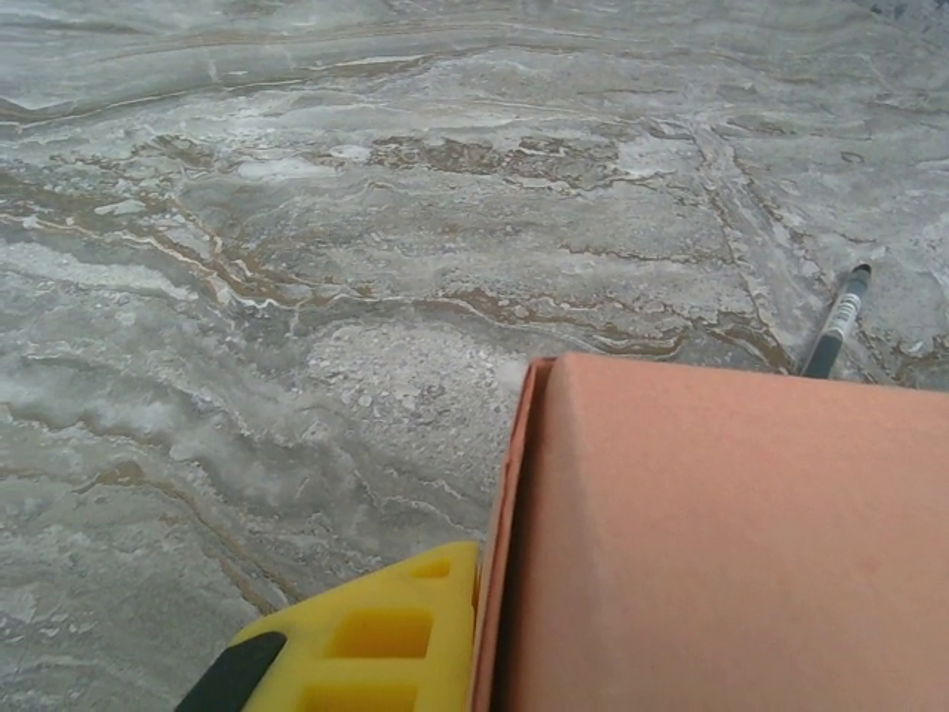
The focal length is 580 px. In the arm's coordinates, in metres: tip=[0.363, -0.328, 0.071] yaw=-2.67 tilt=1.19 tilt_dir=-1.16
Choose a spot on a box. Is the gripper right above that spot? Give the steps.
Box: pixel (716, 540)
Spot straight below the gripper: (456, 664)
Gap right in the picture ≈ 0.016 m
Gap up in the picture ≈ -0.013 m (measured parallel to the ground, though from here the point appears above the landing spot)
Picture right, in the arm's axes = (cos(yaw), sin(yaw)) = (cos(-2.67), sin(-2.67)) = (-0.891, -0.454)
Picture up, in the arm's axes = (-sin(yaw), cos(yaw)) = (0.454, -0.891)
Move = gap right · picture right + gap up · picture up = 0.016 · (-0.891, -0.454) + (-0.013) · (0.454, -0.891) = (-0.020, 0.004) m
Target = tip + move = (0.363, -0.328) + (-0.020, 0.004) = (0.343, -0.324) m
Length of the move = √((-0.020)² + 0.004²) = 0.02040 m
Lined up (within 0.02 m)? 0.02040 ≥ 0.02, so no
